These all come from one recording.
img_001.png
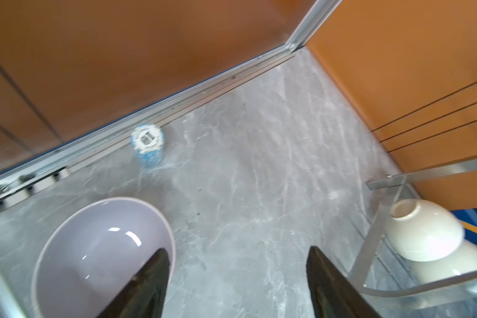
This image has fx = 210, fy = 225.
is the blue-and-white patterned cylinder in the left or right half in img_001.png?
Left.
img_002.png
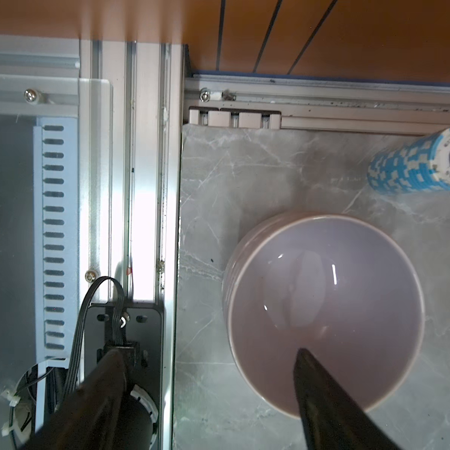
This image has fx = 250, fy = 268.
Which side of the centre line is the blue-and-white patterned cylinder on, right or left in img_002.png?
Right.
